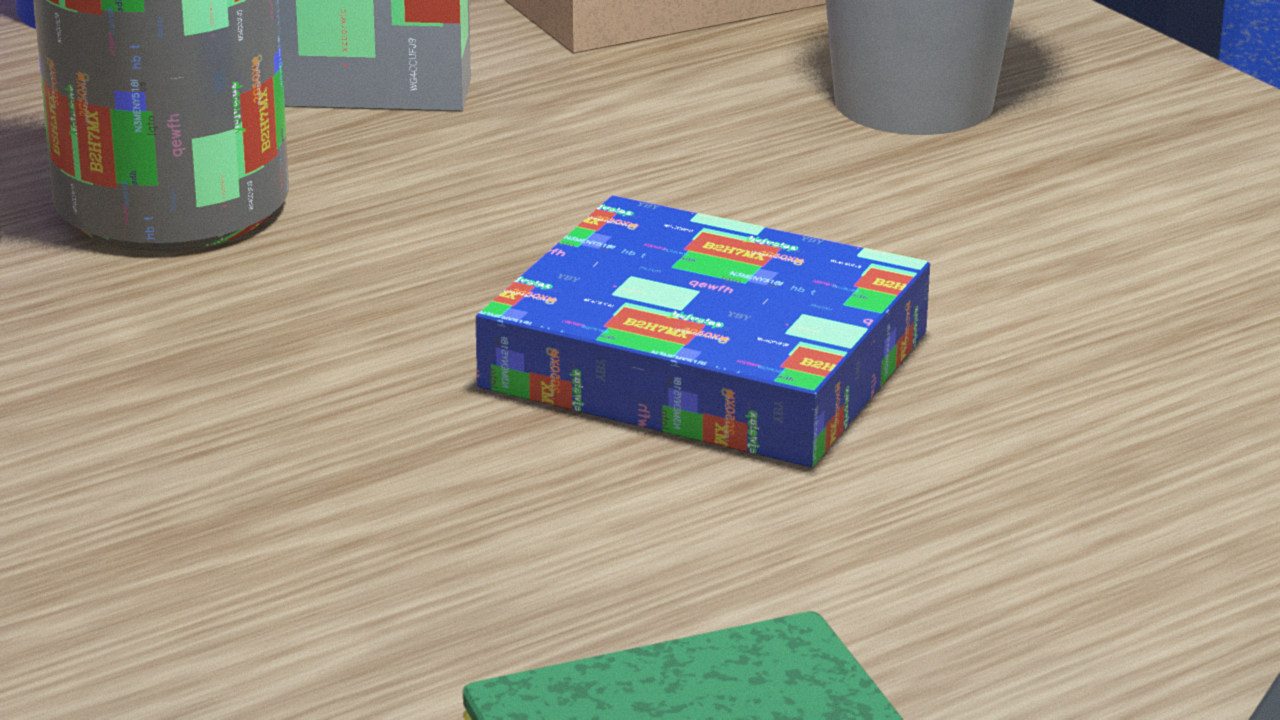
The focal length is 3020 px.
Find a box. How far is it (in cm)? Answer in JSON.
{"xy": [705, 328], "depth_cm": 90.3}
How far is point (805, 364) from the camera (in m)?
0.884
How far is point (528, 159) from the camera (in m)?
1.070
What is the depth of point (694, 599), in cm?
82.1
